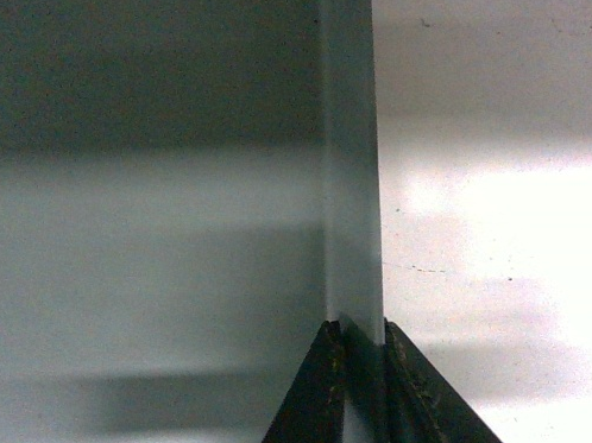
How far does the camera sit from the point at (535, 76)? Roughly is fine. 0.12 m.
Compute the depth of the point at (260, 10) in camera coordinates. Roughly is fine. 0.11 m.
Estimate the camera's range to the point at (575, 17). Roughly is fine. 0.12 m.
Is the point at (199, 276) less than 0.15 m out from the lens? Yes.
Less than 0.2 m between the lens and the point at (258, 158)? Yes.
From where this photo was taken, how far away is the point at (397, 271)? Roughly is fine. 0.11 m.
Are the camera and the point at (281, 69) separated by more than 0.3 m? No.
